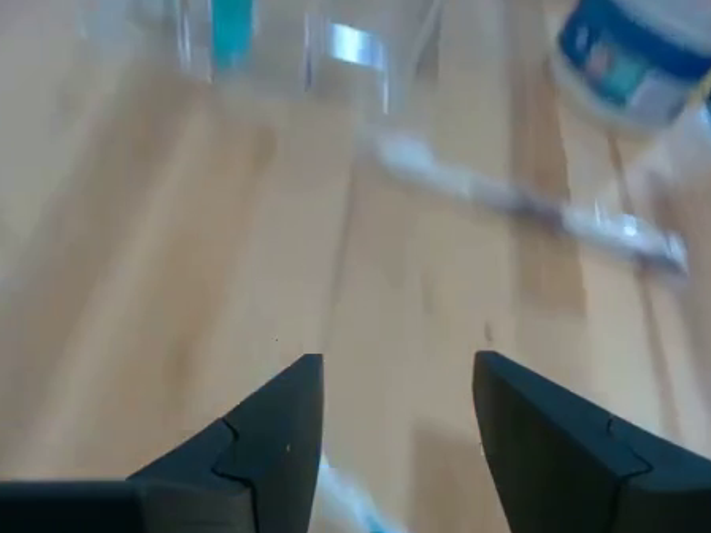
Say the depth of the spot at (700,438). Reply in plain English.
Roughly 9.5 inches.
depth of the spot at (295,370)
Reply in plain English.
Depth: 3.7 inches.
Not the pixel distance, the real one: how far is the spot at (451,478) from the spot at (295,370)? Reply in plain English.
~5.3 inches
